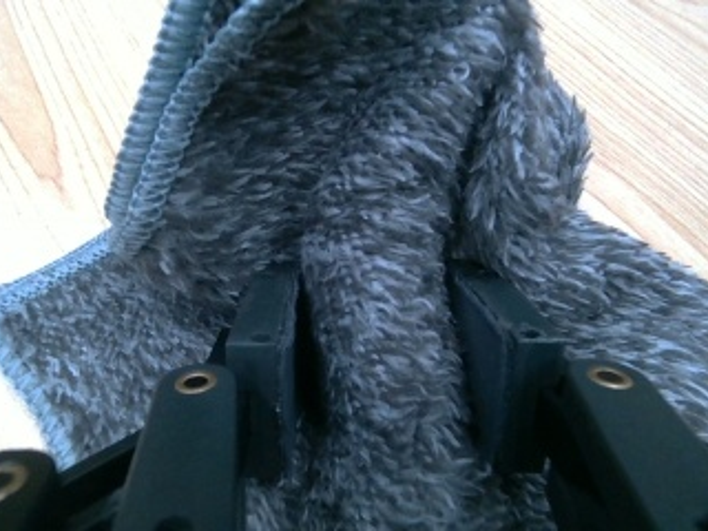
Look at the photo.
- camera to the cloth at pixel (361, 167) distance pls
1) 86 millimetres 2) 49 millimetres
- 1) 86 millimetres
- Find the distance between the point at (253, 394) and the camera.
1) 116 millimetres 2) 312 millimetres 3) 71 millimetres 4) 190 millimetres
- 3) 71 millimetres
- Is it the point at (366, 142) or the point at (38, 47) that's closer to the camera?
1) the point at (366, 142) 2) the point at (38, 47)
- 1) the point at (366, 142)
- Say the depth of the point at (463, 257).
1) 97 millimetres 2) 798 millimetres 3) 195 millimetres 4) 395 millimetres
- 1) 97 millimetres
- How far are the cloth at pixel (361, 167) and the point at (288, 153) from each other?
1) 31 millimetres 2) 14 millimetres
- 2) 14 millimetres
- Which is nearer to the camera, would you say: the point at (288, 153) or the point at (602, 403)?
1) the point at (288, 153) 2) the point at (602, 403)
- 2) the point at (602, 403)
